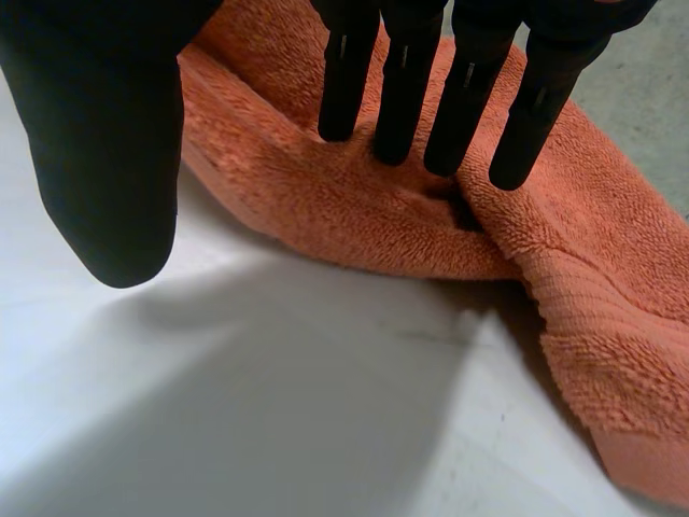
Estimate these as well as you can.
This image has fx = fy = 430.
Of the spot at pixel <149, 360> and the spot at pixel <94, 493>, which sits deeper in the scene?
The spot at pixel <149, 360>.
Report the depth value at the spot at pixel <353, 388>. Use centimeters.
Around 12.8 centimetres.
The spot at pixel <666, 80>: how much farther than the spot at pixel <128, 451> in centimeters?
Around 39.7 centimetres.
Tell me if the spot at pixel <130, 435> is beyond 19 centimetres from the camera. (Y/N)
N.
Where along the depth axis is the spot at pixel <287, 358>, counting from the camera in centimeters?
Around 12.8 centimetres.
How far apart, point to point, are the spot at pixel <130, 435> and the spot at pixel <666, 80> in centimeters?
Around 63.3 centimetres.
